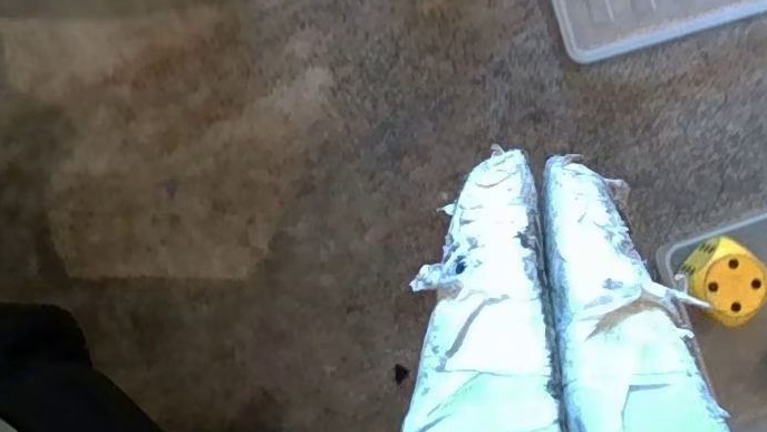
[request] How wide is the yellow die where the fingers would close on it?
[reply] 6.1 cm
[request] Range to the yellow die?
[reply] 50.4 cm
